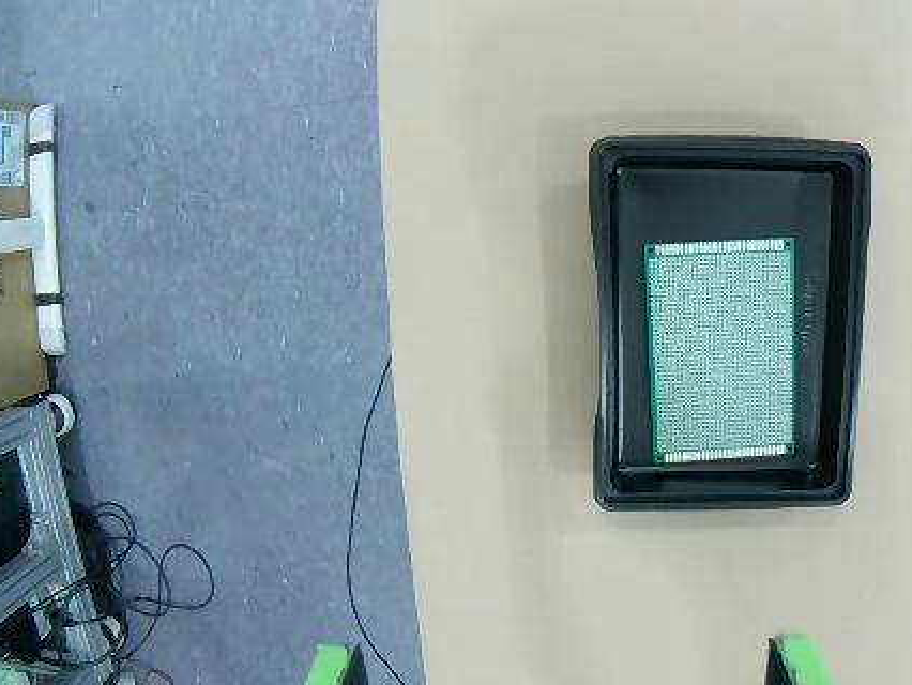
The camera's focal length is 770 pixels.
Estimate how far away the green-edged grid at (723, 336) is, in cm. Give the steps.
Physical size ≈ 11.8 cm
Opposite edges: (719, 242), (729, 458)
Size in the image = √((729 − 719)² + (458 − 242)²) = 216 px
Distance from the camera = focal length × physical size / size in the image = 770 × 11.8 / 216 = 42.1 cm
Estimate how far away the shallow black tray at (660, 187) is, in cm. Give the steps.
Physical size ≈ 18.8 cm
Opposite edges: (731, 138), (731, 506)
Size in the image = 506 − 138 = 368 px
Distance from the camera = focal length × physical size / size in the image = 770 × 18.8 / 368 = 39.3 cm
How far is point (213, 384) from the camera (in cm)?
130.1
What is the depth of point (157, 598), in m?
1.444
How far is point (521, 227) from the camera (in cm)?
39.1
